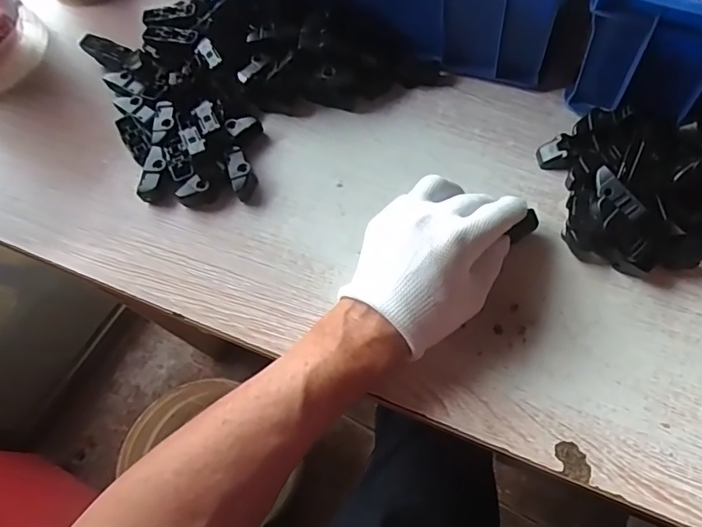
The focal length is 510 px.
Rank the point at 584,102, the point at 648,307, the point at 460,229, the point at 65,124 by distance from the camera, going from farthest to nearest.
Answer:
the point at 65,124 > the point at 584,102 > the point at 648,307 > the point at 460,229

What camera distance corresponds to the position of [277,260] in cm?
41.4

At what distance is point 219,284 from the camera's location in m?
0.41

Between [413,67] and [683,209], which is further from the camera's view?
[413,67]

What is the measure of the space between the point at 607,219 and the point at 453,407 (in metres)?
0.17

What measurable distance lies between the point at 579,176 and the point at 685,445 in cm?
20.3

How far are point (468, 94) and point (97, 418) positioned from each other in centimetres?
104.1

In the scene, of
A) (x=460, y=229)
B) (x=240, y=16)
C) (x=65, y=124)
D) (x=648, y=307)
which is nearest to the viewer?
(x=460, y=229)

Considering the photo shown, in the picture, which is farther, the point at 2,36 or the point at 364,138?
the point at 2,36

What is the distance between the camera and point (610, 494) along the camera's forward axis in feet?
1.03

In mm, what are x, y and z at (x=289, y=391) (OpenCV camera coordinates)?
(-35, 78, 323)

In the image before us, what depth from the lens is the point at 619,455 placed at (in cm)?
32.1

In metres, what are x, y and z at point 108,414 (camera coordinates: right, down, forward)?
(-0.495, 0.313, 1.147)

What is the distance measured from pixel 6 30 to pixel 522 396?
547 millimetres

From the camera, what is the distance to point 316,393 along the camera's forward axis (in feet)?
1.05

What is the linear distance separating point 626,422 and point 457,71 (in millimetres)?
323

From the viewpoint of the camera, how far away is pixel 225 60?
46.4cm

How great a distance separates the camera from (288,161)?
1.466 feet

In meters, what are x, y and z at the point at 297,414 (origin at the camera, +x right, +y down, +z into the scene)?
(-0.030, 0.091, 0.320)

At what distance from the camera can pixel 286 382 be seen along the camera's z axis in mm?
325

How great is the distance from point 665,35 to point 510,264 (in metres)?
0.19

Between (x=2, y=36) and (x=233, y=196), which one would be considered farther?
(x=2, y=36)

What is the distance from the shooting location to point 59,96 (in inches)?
20.61
